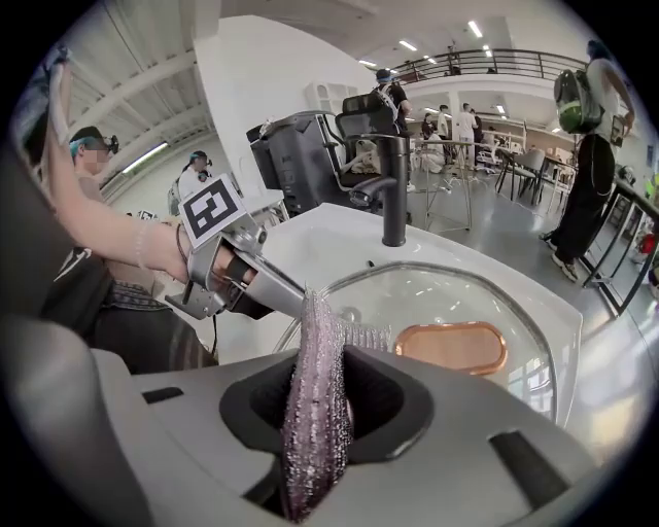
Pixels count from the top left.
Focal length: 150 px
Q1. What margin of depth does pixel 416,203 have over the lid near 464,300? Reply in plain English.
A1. Around 136.9 cm, I think.

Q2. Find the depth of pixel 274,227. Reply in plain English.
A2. 49.0 cm, roughly.

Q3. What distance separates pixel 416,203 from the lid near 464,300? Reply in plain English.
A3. About 174.3 cm.

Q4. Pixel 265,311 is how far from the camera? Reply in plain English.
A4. I'd estimate 19.7 cm.

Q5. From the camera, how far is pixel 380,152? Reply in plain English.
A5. About 19.1 cm from the camera.

